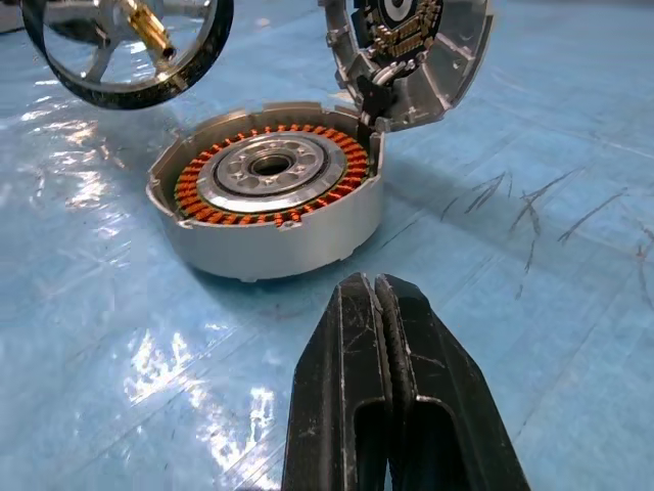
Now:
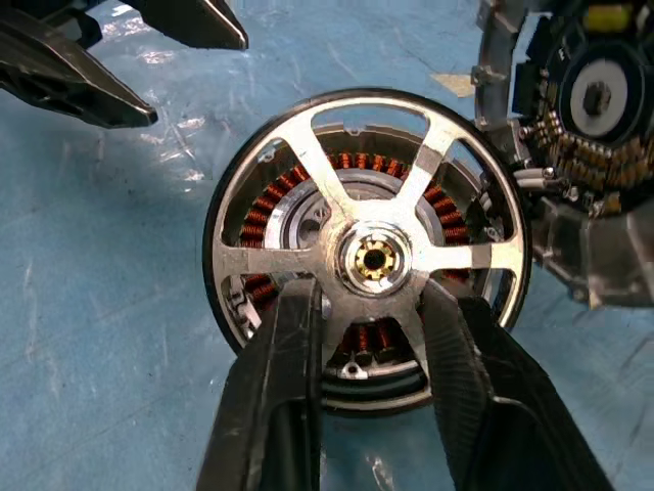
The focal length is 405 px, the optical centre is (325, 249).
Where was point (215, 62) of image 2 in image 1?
[145, 112]
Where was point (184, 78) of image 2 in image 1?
[118, 125]
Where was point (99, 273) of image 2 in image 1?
[40, 266]
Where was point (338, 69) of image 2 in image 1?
[254, 101]
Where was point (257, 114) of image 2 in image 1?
hidden
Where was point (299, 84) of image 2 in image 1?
hidden
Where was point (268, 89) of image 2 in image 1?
[194, 121]
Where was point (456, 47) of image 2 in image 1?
hidden
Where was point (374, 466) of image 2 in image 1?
hidden
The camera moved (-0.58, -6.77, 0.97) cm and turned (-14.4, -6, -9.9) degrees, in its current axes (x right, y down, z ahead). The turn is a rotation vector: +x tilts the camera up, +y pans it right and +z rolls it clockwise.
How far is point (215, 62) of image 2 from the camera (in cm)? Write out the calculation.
Same point in image 1: (145, 112)
Lens distortion: small
With the camera's turn undone = (145, 112) rotated by (14.4, 6, 9.9) degrees = (211, -36)
Shift in y = -36 − 62 = -98 px
Pixels from centre = -36 − 249 = -285 px
Depth = (focal length × move down − pixels from centre × move ahead) / shift = (405 × (-6.77) − (-285) × 0.97) / (-98) = (-2741.85 − (-276.45)) / (-98) = -2465.4 / (-98) = 25.2 cm
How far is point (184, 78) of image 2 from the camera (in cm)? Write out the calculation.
Same point in image 1: (118, 125)
Lens distortion: small
With the camera's turn undone = (118, 125) rotated by (14.4, 6, 9.9) degrees = (181, -24)
Shift in y = -24 − 78 = -102 px
Pixels from centre = -24 − 249 = -273 px
Depth = (focal length × move down − pixels from centre × move ahead) / shift = (405 × (-6.77) − (-273) × 0.97) / (-102) = (-2741.85 − (-264.81)) / (-102) = -2477.04 / (-102) = 24.3 cm
